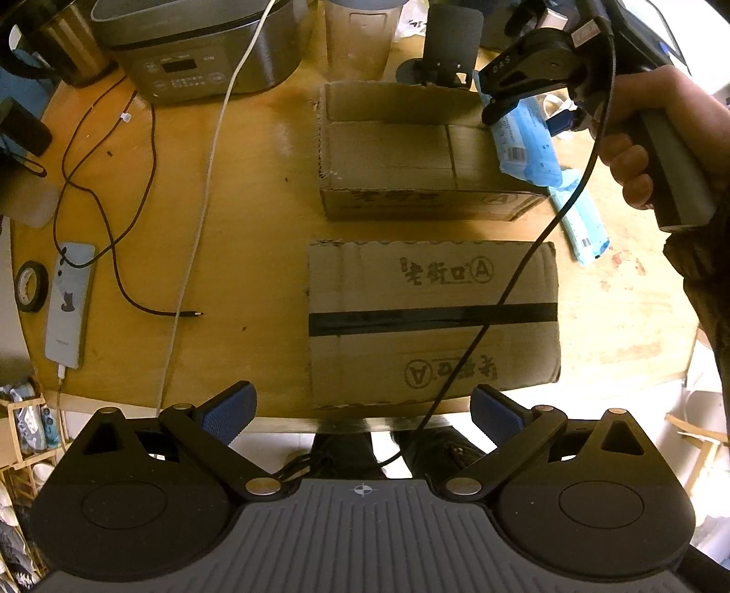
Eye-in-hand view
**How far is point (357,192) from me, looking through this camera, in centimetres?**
It's roughly 28 centimetres from the lens.

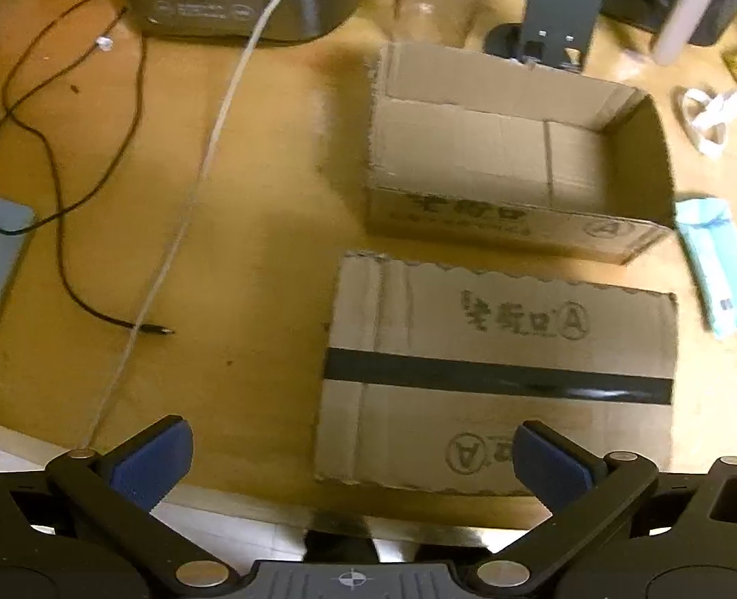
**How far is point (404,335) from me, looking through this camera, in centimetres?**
It's roughly 28 centimetres from the lens.

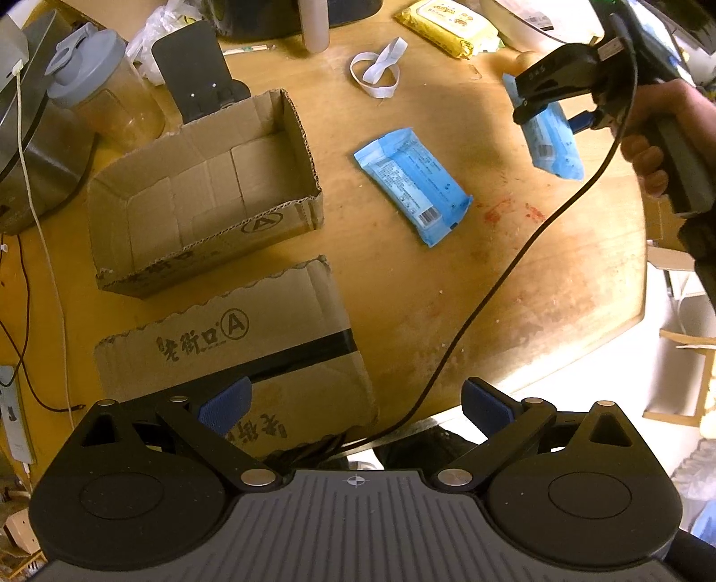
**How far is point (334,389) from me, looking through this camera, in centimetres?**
It's roughly 24 centimetres from the lens.

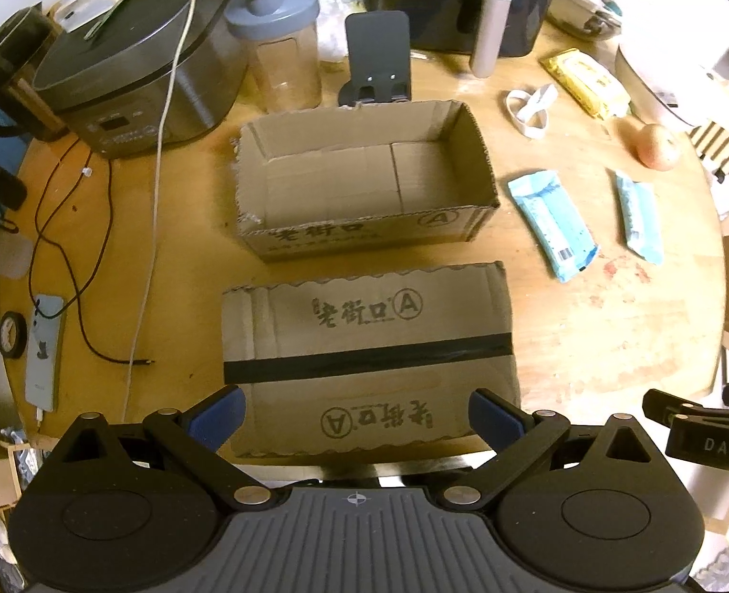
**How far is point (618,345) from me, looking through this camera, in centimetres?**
It's roughly 34 centimetres from the lens.

